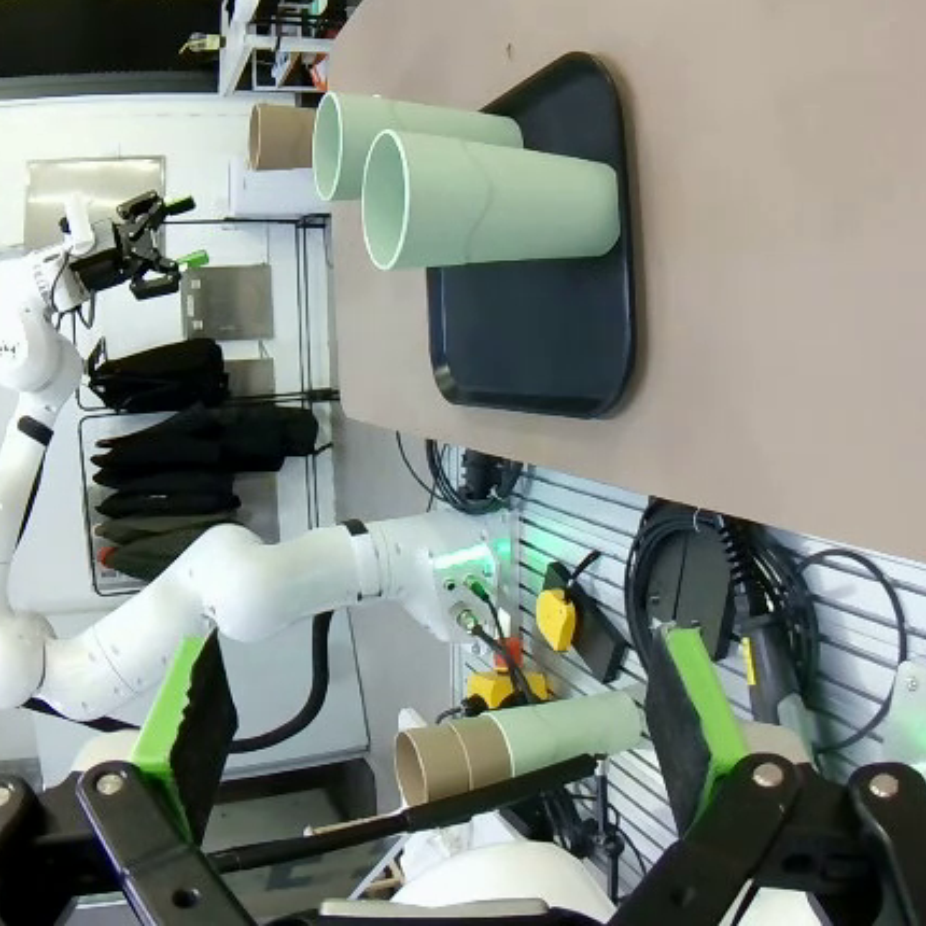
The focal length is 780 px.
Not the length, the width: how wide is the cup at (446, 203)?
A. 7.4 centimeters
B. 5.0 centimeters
A
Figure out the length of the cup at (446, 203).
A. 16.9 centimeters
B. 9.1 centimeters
A
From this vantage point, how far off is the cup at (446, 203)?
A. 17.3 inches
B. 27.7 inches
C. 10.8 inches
A
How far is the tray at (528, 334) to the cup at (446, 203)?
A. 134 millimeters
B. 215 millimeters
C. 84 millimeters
B
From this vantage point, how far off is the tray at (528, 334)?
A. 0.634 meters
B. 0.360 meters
A
